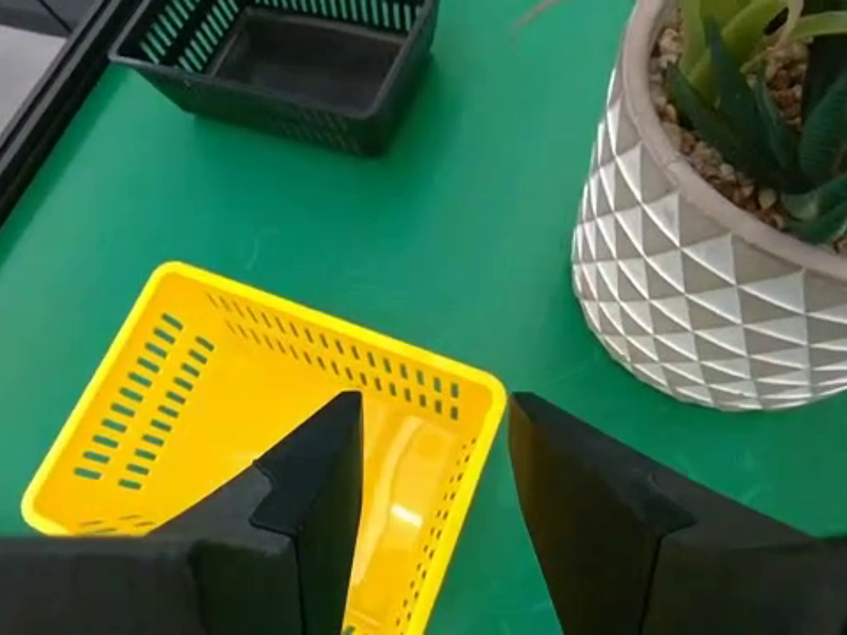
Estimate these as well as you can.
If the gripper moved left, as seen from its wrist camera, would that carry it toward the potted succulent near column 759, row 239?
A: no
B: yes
A
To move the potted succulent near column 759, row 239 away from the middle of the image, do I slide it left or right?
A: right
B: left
A
